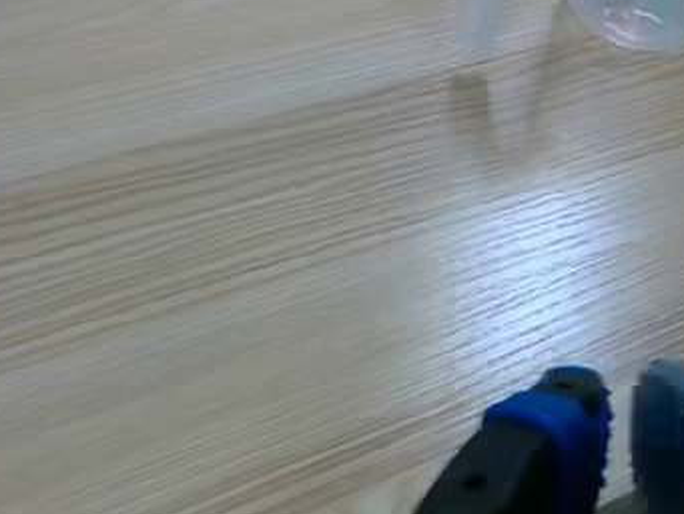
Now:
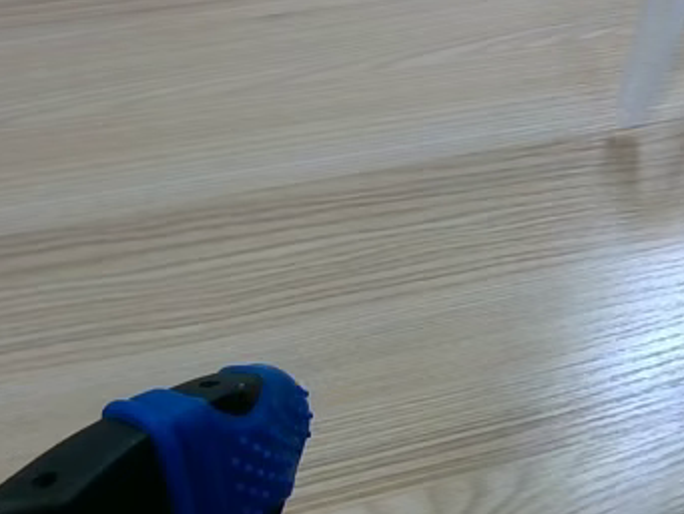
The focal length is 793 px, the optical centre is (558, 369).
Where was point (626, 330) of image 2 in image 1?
[498, 304]
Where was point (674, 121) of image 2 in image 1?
[524, 52]
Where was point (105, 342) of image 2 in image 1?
out of view
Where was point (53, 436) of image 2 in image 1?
out of view
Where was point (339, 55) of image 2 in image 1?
out of view
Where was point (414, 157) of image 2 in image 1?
[221, 120]
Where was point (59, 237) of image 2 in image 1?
out of view
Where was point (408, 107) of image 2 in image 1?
[206, 58]
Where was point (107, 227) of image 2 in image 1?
out of view
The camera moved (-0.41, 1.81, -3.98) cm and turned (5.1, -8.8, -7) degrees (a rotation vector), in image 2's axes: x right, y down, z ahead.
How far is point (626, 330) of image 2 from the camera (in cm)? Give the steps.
In image 1: (498, 304)
Lens distortion: small
Corrected for the turn = (498, 304) rotated by (-5.1, 8.8, 7) degrees = (624, 375)
Disparity in y = 375 − 330 = 45 px
Pixels from centre = 375 − 369 = 6 px
Depth = (focal length × move down − pixels from centre × move ahead) ÷ disparity = (793 × 1.81 − 6 × (-3.98)) ÷ 45 = (1435.33 − (-23.88)) ÷ 45 = 1459.21 ÷ 45 = 32.4 cm
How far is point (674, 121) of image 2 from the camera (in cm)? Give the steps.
In image 1: (524, 52)
Lens distortion: small
Corrected for the turn = (524, 52) rotated by (-5.1, 8.8, 7) degrees = (679, 134)
Disparity in y = 134 − 121 = 13 px
Pixels from centre = 134 − 369 = -235 px
Depth = (focal length × move down − pixels from centre × move ahead) ÷ disparity = (793 × 1.81 − (-235) × (-3.98)) ÷ 13 = (1435.33 − 935.3) ÷ 13 = 500.03 ÷ 13 = 38.5 cm
